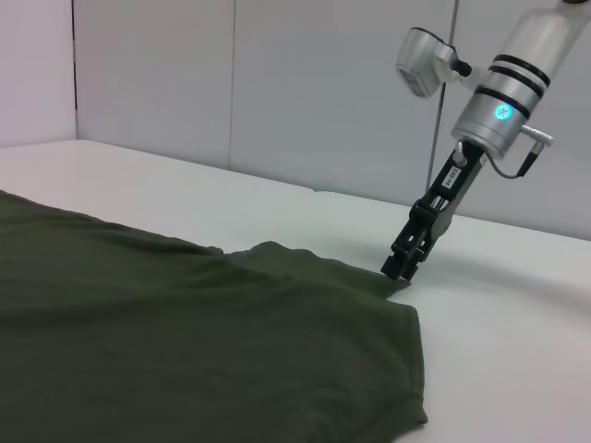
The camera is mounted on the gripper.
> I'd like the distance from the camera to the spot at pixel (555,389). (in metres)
It's 0.428 m away.
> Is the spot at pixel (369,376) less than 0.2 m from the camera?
no
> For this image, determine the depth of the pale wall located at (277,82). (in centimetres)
Its depth is about 95.5 cm.
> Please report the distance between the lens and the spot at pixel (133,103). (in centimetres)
Roughly 110.9 cm from the viewpoint.
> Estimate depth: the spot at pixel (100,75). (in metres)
About 1.125 m from the camera.
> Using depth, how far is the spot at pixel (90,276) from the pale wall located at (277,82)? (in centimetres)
About 53.2 cm.
